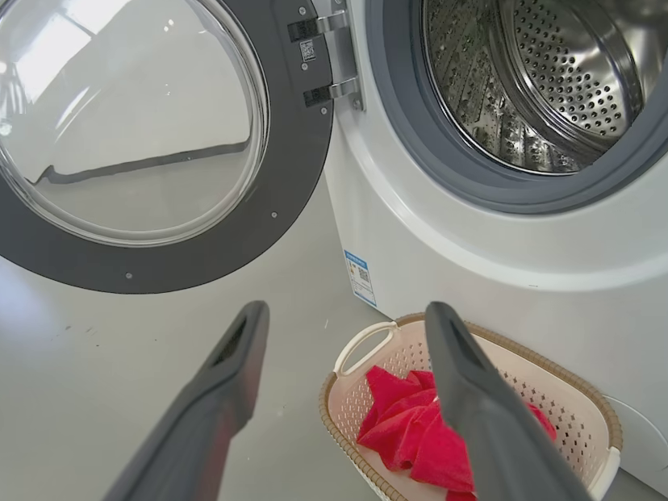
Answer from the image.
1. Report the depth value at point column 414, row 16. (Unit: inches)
19.6 inches
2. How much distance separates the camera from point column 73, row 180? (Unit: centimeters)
45.4 centimeters
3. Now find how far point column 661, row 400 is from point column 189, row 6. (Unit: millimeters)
626 millimeters
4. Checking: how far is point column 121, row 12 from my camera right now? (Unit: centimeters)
41.4 centimeters
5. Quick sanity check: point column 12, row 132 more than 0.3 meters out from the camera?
Yes
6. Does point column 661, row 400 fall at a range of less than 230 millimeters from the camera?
No
